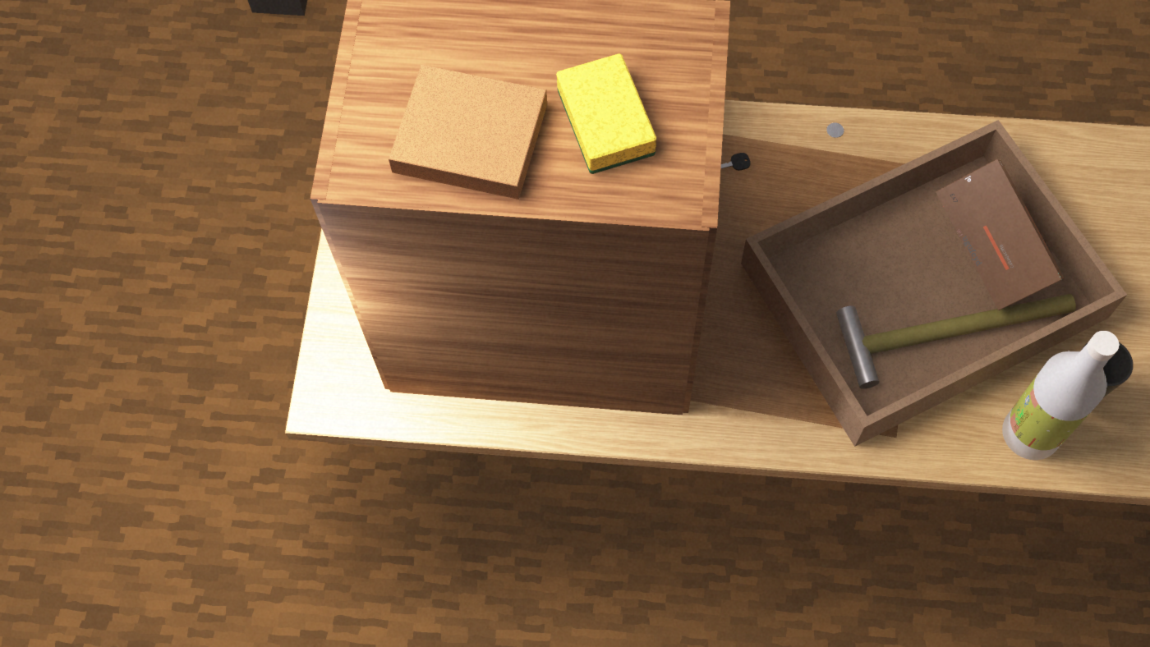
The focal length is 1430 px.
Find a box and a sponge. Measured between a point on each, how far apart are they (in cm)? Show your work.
Box: at (469, 131), depth ≈ 142.2 cm
Sponge: at (606, 113), depth ≈ 142.2 cm
Difference across the image ≈ 13.8 cm
Depth difference = 142.2 - 142.2 = 0.0 cm
Distance = √(difference across the image² + depth difference²) = √(13.8² + 0.0²) = 13.8 cm
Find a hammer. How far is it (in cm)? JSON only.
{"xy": [936, 331], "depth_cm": 190.0}
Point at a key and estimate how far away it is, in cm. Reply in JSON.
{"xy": [738, 162], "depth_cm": 203.7}
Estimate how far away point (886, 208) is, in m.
2.003
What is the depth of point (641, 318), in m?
1.612
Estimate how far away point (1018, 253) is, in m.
1.865
